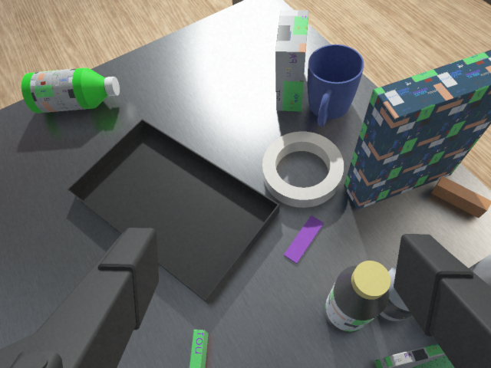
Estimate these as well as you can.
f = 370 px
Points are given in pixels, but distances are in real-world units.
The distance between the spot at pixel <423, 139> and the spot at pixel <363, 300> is 18.3 centimetres.
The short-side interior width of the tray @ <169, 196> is 15.0 centimetres.
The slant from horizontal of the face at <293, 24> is 0 deg.
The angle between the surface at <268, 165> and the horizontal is 0 deg.
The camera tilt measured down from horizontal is 60 deg.
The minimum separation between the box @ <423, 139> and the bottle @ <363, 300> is 11.0 centimetres.
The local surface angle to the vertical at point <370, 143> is 0 deg.
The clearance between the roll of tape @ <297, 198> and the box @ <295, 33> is 5.7 centimetres.
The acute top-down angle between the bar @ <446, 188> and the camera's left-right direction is 38 deg.
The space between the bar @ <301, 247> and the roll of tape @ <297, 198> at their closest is 1.3 centimetres.
